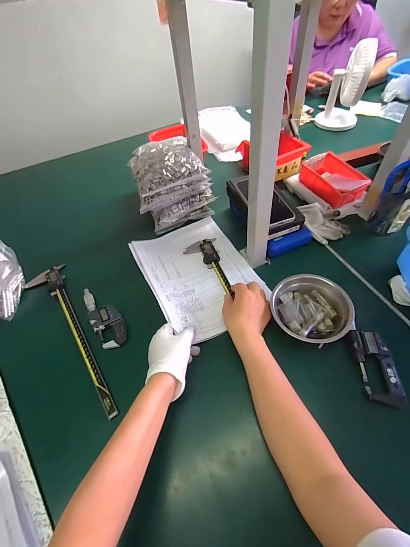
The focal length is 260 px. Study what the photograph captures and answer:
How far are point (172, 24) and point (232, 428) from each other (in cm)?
69.6

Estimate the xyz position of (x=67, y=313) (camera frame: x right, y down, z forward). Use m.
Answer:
(-0.278, 0.081, 0.519)

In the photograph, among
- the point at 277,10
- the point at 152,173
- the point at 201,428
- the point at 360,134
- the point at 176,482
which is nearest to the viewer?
the point at 277,10

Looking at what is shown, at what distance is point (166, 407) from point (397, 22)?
1.812 meters

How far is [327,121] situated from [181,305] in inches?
32.03

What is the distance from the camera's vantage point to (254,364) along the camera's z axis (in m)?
0.379

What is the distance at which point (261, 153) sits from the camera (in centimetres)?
35.2

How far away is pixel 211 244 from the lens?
1.910 feet

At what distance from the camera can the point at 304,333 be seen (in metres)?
0.408

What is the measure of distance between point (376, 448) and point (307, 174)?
22.07 inches

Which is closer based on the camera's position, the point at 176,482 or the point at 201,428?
the point at 176,482

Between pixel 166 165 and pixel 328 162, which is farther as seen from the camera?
pixel 328 162

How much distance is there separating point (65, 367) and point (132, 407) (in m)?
0.235

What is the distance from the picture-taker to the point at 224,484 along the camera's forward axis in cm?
34.0

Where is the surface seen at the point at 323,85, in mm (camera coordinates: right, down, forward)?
(447, -705, 965)

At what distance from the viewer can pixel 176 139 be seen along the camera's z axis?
657mm

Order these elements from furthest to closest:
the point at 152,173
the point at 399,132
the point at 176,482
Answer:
the point at 152,173
the point at 399,132
the point at 176,482

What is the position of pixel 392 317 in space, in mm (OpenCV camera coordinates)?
(331, 78, 454)

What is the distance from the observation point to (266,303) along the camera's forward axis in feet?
1.476

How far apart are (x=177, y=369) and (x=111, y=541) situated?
0.175 m

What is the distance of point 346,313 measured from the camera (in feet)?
1.388

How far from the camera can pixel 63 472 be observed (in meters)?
0.368

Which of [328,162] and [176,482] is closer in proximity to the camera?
[176,482]
